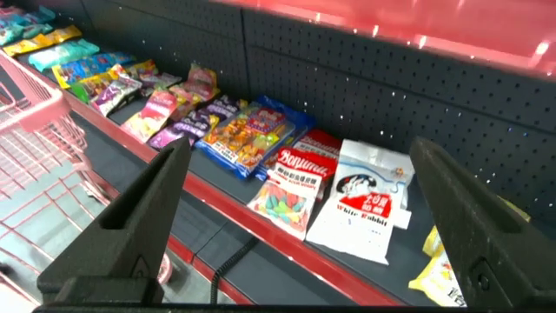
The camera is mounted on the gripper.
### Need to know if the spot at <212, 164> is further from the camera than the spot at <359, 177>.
yes

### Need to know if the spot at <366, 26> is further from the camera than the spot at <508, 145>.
no

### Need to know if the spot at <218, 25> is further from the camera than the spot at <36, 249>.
no

